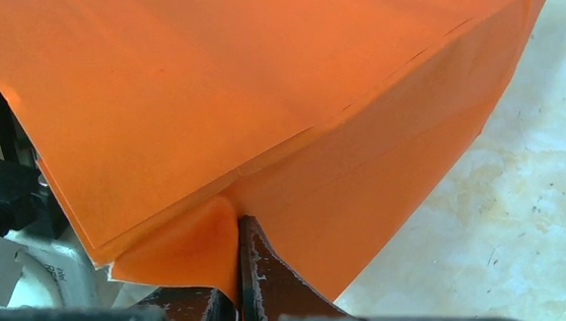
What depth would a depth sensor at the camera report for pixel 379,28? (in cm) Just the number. 16.5
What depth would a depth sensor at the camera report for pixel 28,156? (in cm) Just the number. 14.5
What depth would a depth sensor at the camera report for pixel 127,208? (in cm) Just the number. 9.8
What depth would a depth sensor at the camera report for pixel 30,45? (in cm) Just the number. 12.5
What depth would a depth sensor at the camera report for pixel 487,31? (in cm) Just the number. 18.5
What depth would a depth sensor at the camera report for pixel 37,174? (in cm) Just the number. 11.6
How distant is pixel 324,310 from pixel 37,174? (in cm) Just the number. 8.8
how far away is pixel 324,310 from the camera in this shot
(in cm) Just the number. 7.7
